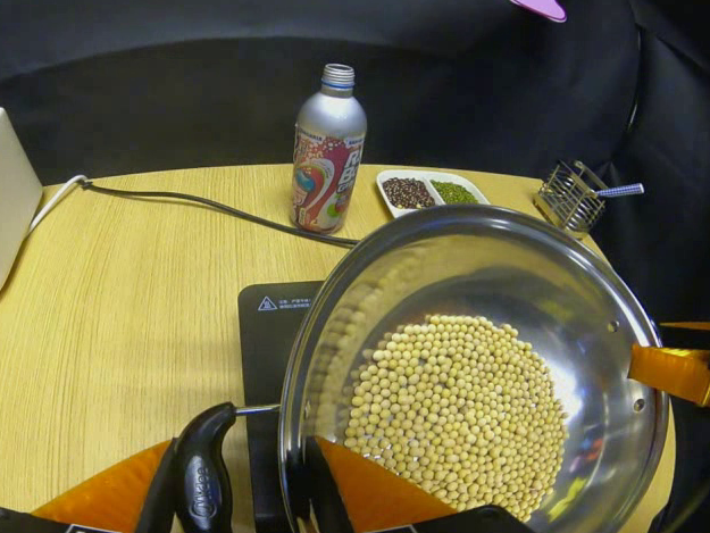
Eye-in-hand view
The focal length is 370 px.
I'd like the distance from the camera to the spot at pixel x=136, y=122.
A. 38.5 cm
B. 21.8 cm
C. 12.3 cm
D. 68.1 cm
A.
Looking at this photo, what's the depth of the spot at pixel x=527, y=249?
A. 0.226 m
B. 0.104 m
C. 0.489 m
A.
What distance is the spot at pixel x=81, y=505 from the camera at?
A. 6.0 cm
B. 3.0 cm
A.
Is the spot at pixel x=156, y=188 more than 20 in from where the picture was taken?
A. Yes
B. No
B.
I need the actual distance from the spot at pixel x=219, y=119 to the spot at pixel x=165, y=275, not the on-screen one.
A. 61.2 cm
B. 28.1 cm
B.
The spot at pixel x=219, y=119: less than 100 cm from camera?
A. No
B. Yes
B.
